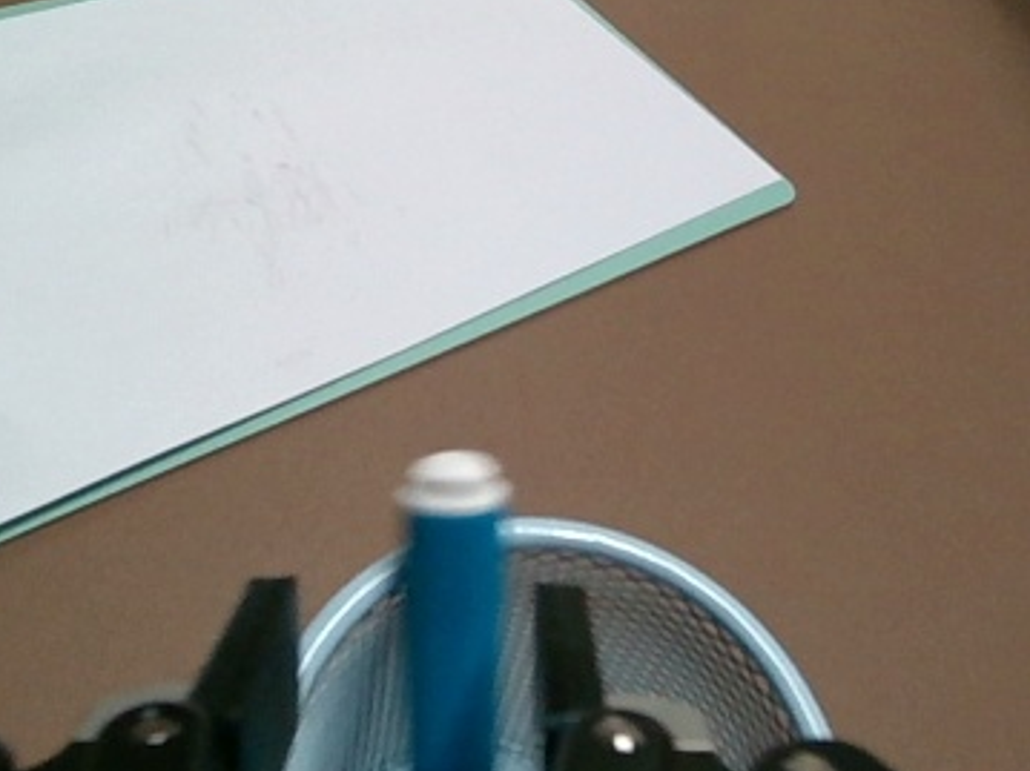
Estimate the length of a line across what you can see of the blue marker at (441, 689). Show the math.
Real size ≈ 1.2 cm
Edges: (408, 689), (497, 689)
Apparent size = 497 − 408 = 89 px
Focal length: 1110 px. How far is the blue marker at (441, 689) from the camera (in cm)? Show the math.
Depth = focal length × real size / apparent size = 1110 × 1.2 / 89 = 15.0 cm
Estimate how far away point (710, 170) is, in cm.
42.4
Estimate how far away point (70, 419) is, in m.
0.300
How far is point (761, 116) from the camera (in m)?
0.458
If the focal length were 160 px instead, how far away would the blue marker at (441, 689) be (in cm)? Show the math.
Depth = focal length × real size / apparent size = 160 × 1.2 / 89 = 2.2 cm
